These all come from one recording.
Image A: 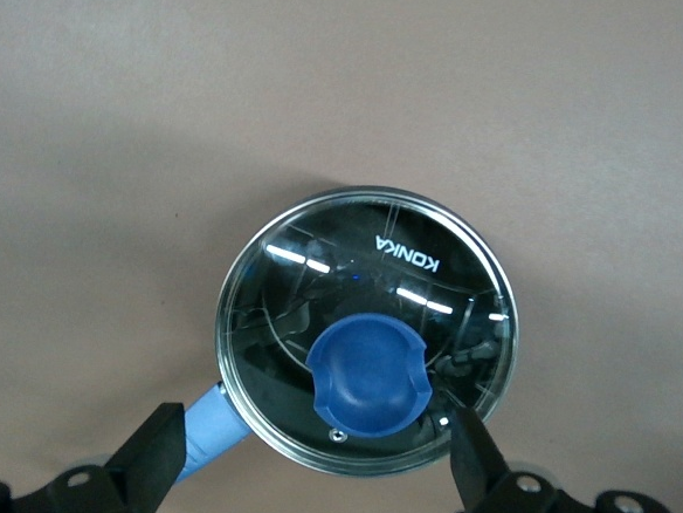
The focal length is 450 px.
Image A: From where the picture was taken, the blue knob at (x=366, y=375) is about 211 mm away.
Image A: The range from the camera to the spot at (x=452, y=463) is 149 mm.
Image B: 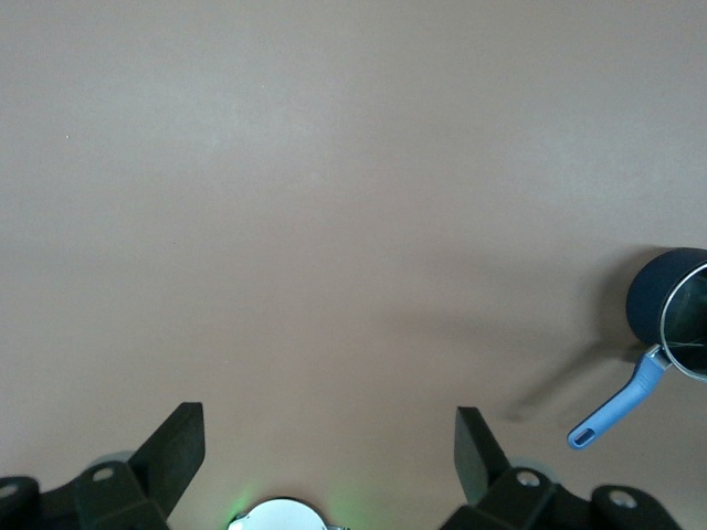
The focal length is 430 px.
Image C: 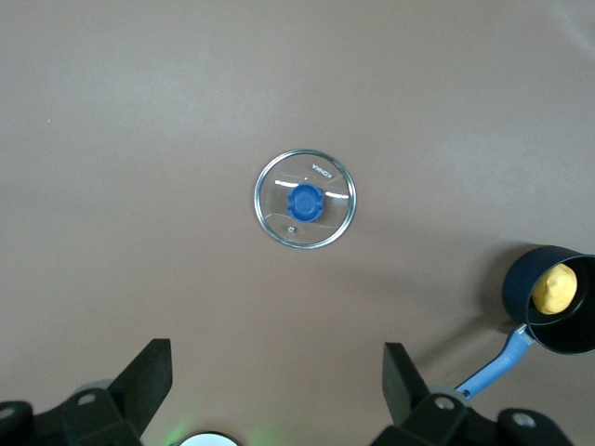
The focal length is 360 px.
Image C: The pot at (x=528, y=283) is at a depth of 577 mm.
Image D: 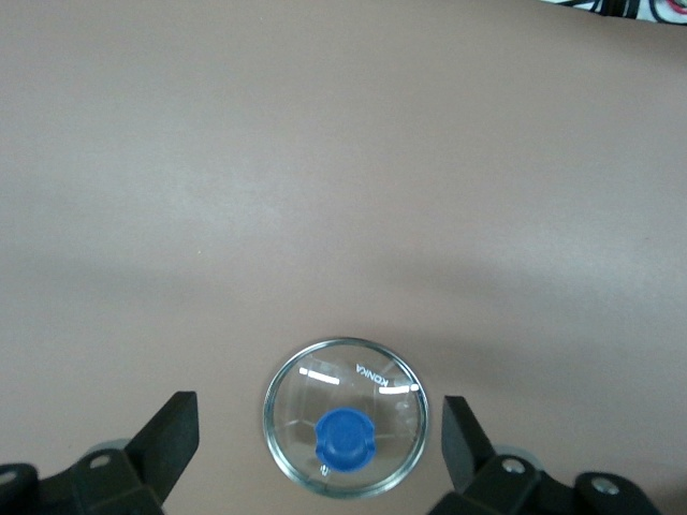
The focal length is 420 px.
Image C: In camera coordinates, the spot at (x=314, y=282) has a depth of 650 mm.
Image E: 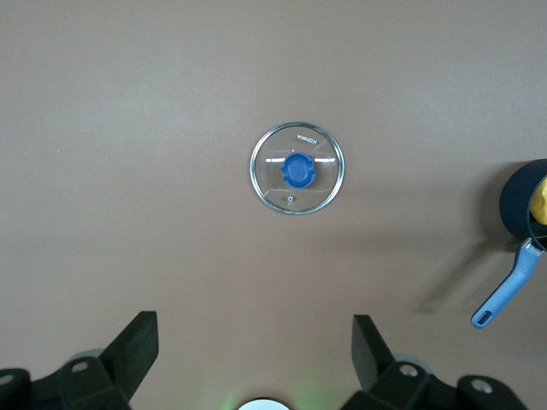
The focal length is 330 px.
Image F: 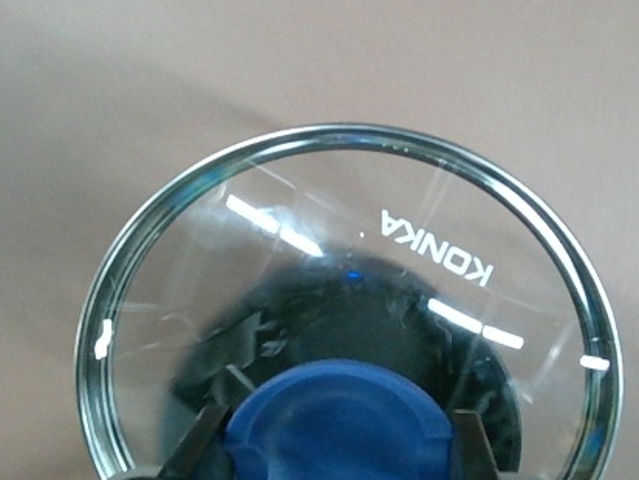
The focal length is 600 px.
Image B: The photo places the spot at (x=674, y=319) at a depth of 617 mm.
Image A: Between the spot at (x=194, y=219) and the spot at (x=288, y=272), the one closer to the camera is the spot at (x=288, y=272).
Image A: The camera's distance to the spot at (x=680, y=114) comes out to 310 mm.
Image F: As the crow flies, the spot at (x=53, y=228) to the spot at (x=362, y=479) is 268 mm.
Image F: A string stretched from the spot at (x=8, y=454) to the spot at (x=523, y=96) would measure 370 mm.
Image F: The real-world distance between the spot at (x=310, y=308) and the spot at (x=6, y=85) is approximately 245 mm.
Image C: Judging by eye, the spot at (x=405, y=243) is 637 mm from the camera.
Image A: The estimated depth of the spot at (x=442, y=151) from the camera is 318 mm.
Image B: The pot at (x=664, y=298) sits 544 mm from the camera.
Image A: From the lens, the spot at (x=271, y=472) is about 367 mm away.
